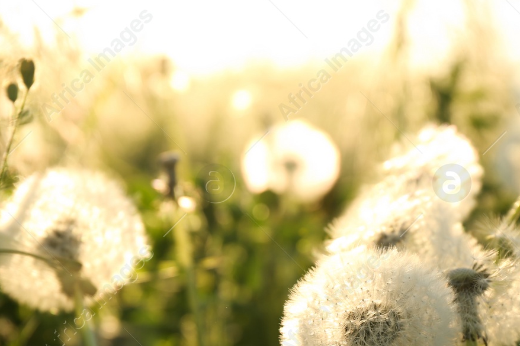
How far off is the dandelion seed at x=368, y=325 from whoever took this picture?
24.2 cm
